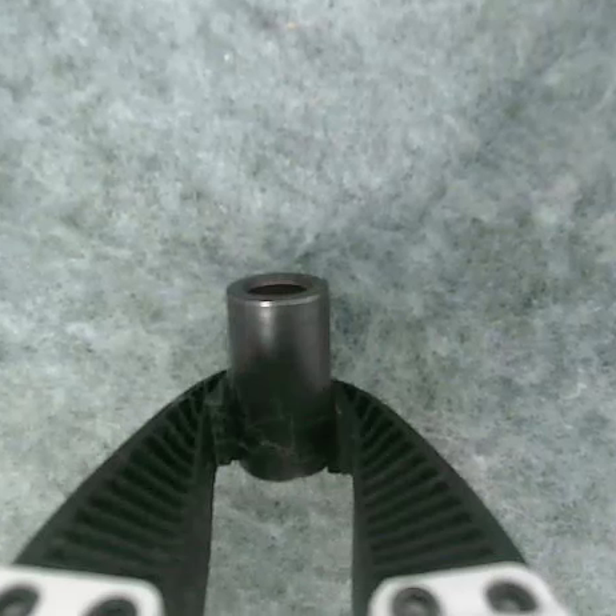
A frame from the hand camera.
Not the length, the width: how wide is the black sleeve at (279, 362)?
1.8 cm
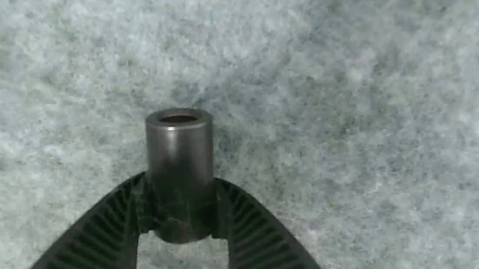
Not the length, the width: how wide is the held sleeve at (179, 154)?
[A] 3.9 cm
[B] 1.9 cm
B
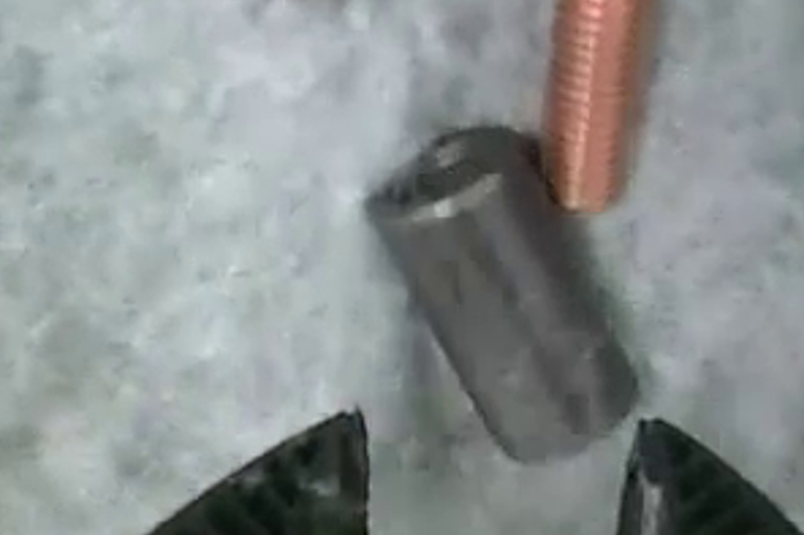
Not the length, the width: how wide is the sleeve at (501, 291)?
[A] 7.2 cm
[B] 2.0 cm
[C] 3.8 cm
B
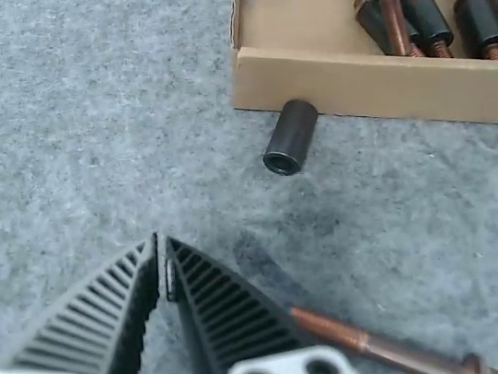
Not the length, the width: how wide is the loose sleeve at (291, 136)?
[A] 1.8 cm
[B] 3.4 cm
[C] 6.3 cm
A
